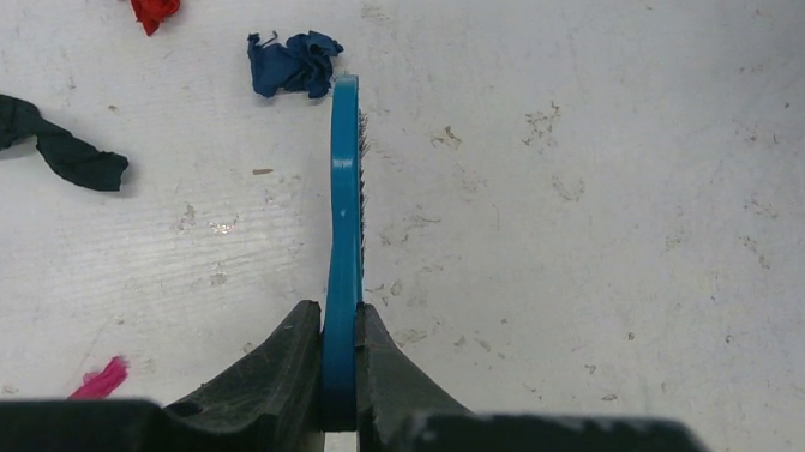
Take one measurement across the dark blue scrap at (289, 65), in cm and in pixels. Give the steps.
Physical size ≈ 4.9 cm
Opposite edges: (251, 65), (331, 65)
Apparent size = 331 - 251 = 80 px
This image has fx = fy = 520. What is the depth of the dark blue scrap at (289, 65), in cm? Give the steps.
Depth = focal length × physical size / apparent size = 520 × 4.9 / 80 = 31.9 cm
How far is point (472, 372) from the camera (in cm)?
33.9
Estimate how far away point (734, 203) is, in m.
0.378
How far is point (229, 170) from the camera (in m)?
0.324
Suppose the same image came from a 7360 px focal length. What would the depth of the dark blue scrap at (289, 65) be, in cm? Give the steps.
Depth = focal length × physical size / apparent size = 7360 × 4.9 / 80 = 450.8 cm
